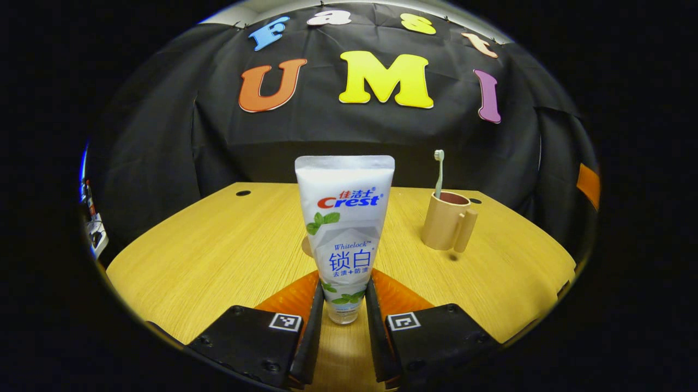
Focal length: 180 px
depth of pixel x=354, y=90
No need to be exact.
Estimated at 49 cm.
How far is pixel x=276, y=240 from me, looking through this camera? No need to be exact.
The camera is 29 cm from pixel x=276, y=240.
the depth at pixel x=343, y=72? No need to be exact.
47 cm.
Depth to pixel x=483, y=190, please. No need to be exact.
Around 58 cm.
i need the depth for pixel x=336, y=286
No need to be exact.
I'd say 10 cm.
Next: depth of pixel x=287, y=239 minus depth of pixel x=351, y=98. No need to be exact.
That's about -21 cm.
